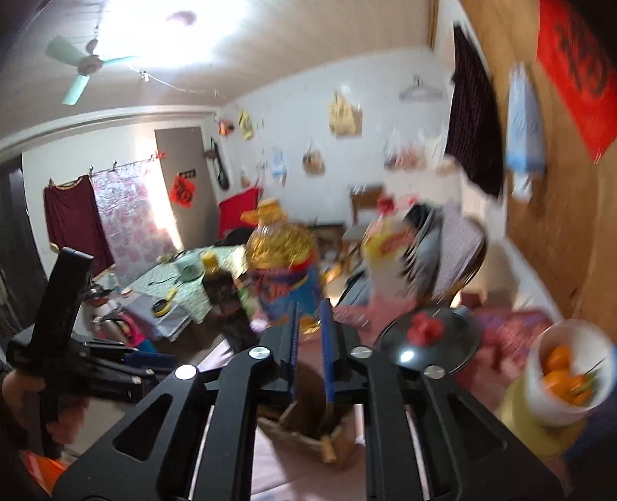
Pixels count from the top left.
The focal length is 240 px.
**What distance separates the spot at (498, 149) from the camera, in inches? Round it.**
28 inches

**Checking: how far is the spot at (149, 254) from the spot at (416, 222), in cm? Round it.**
246 centimeters

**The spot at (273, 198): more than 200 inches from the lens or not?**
no

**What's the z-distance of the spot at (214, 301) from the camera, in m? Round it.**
0.46 meters

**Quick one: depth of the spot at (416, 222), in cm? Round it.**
106 centimeters

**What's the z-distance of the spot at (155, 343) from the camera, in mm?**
1270 millimeters

